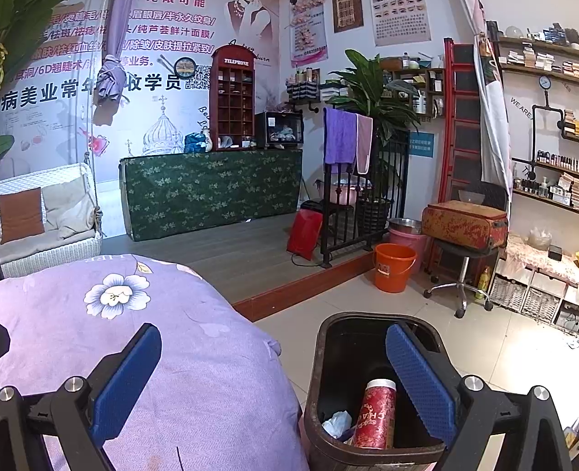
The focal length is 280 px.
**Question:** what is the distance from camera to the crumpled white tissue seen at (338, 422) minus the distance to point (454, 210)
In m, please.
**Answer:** -0.89 meters.

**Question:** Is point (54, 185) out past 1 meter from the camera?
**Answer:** Yes.

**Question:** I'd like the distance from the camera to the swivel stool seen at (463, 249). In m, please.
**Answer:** 1.37 meters.

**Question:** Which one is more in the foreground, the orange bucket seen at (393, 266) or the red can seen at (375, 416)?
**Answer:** The red can.

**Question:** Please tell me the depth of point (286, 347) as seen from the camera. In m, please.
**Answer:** 1.26 meters.

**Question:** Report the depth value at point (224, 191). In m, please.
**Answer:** 2.64 meters.

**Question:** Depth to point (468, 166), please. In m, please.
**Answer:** 1.68 meters.

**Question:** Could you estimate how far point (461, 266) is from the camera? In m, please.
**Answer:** 1.74 meters.

